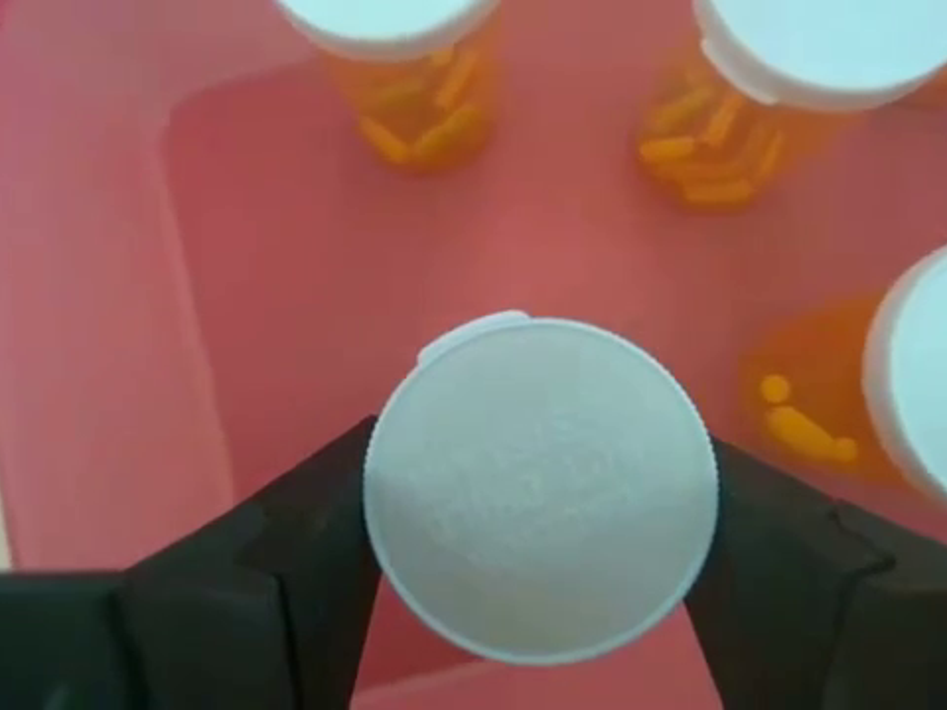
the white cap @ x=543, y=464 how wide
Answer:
about 44 millimetres
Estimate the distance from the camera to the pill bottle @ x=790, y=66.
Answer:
about 104 millimetres
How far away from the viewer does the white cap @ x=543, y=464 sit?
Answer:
about 81 millimetres
